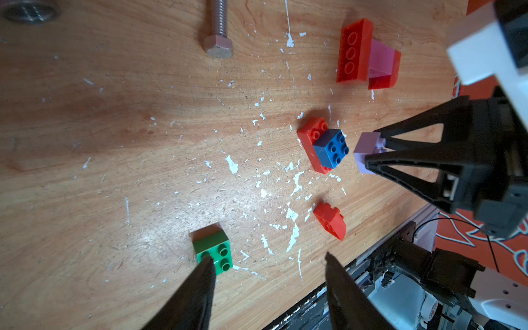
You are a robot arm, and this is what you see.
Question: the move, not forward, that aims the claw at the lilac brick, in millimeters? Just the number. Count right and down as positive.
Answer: [+109, -5]

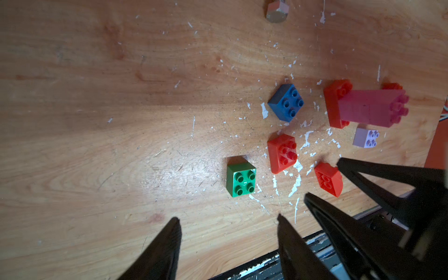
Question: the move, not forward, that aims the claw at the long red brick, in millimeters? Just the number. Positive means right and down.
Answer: [+162, -20]

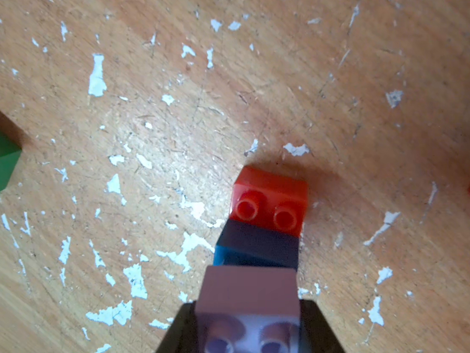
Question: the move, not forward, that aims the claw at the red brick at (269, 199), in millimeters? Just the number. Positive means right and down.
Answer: [+8, -18]

